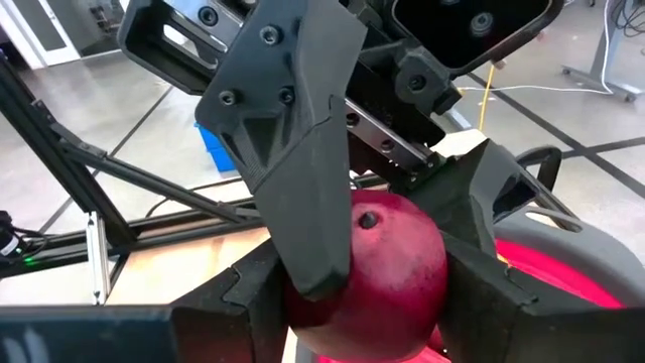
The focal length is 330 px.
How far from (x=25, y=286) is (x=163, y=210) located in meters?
0.267

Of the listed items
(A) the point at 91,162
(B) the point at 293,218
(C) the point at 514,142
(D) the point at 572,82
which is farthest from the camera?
(D) the point at 572,82

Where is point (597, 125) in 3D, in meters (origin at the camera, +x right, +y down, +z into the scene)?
(1.809, -0.380, 2.122)

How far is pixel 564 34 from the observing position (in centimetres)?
347.3

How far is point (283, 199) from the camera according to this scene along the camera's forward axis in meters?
0.074

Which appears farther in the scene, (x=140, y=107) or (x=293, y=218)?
(x=140, y=107)

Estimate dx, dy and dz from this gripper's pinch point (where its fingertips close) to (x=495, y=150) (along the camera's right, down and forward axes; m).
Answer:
(0.056, -0.031, 0.015)

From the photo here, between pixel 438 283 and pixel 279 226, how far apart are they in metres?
0.041

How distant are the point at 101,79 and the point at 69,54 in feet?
1.621

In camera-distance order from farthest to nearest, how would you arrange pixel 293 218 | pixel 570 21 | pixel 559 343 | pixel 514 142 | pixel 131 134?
pixel 570 21
pixel 131 134
pixel 514 142
pixel 293 218
pixel 559 343

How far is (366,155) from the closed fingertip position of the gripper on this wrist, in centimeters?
5.1

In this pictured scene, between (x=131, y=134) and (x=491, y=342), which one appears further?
(x=131, y=134)

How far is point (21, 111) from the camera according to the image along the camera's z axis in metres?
0.439

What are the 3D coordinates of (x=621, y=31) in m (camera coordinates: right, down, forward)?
(2.072, -1.053, 2.241)

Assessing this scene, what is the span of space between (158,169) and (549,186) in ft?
8.496

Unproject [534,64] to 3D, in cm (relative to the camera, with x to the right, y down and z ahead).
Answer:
(201.3, -113.5, 306.4)

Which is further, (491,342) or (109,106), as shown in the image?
(109,106)

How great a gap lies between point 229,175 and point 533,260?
7.335 feet

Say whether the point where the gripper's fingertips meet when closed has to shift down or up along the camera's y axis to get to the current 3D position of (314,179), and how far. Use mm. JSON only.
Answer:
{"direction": "up", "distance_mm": 19}

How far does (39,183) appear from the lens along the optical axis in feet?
9.624

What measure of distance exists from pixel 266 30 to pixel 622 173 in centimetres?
231.0

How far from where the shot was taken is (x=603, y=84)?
7.959 ft

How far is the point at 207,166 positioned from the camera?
243.7 centimetres

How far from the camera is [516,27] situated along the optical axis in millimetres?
122

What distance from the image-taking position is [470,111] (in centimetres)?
258.5

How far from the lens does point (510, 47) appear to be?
0.128m

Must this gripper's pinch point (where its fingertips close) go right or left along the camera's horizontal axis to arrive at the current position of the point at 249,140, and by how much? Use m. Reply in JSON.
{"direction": "left", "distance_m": 0.032}
